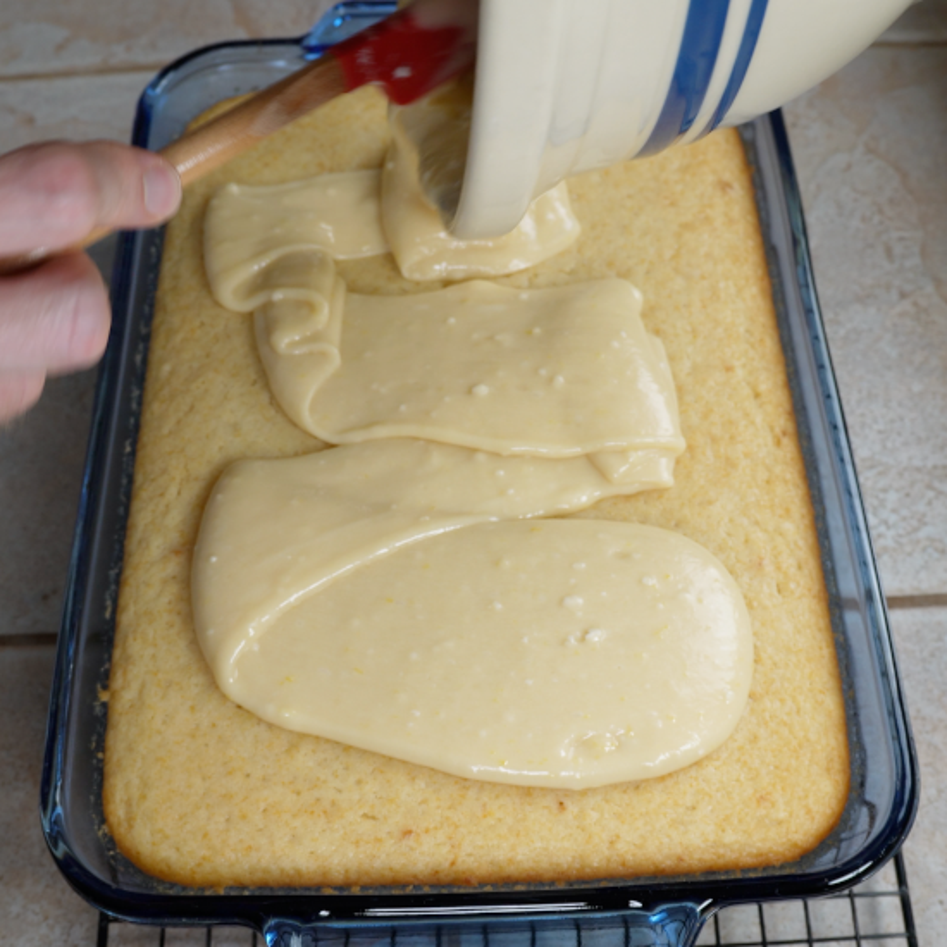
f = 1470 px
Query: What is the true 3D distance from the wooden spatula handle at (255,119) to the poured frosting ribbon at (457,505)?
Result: 139 millimetres
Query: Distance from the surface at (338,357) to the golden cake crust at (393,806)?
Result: 155 millimetres
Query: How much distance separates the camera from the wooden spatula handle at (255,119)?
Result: 462 millimetres
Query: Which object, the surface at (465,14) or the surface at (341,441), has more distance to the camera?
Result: the surface at (341,441)
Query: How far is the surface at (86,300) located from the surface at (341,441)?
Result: 130 millimetres
